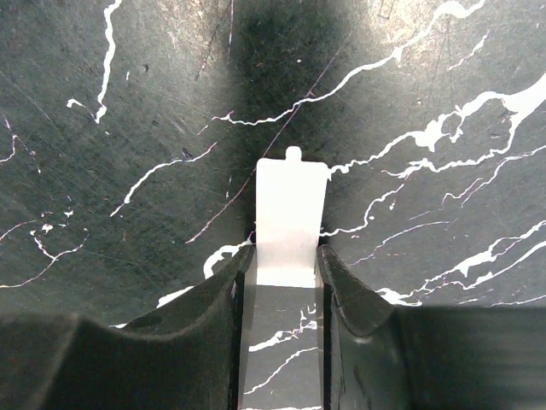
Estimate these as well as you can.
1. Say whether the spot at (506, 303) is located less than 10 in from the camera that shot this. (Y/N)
Y
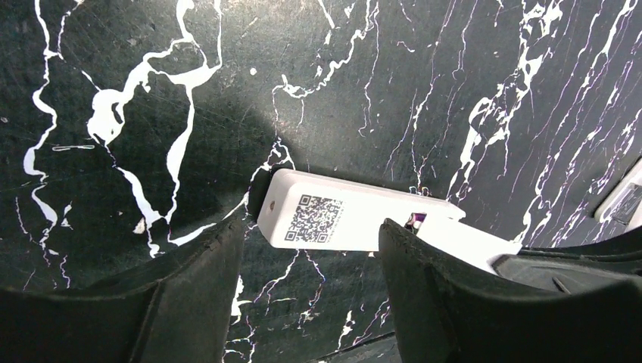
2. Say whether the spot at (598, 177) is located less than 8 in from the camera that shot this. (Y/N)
N
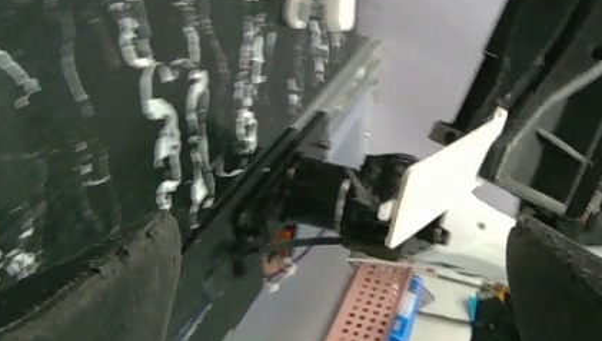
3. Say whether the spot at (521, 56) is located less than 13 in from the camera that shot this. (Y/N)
Y
